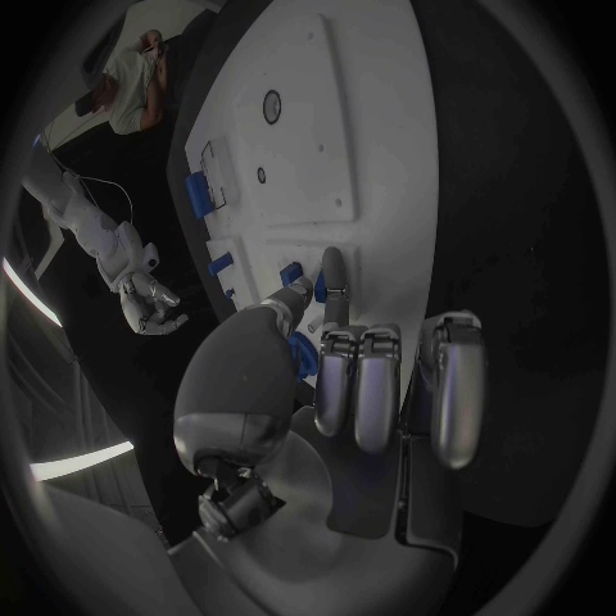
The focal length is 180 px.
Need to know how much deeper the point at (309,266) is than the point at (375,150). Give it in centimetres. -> 7.1
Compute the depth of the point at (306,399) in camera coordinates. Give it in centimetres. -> 39.0
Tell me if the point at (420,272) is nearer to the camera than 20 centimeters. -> yes
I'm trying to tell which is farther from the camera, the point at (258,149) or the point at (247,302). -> point at (247,302)
